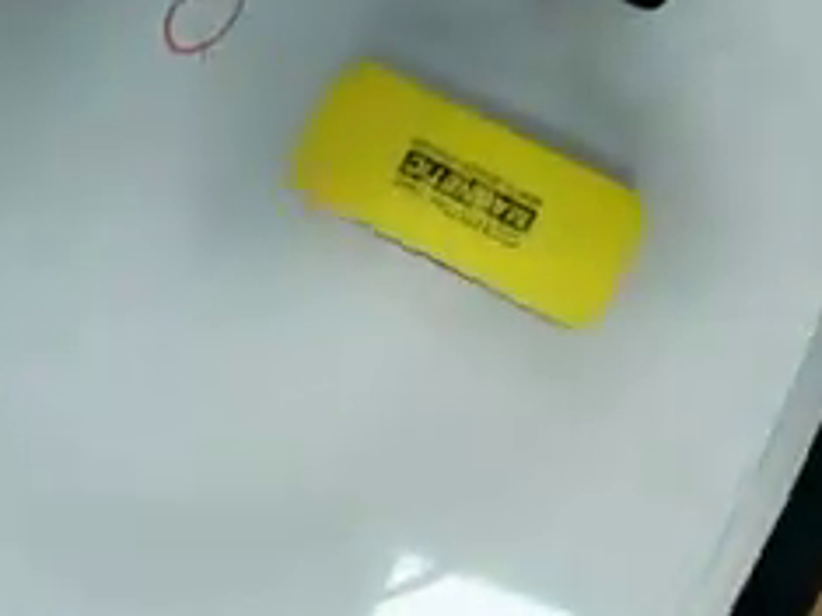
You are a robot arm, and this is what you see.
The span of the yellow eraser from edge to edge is 4.8 cm.
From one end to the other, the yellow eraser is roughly 11.3 cm.
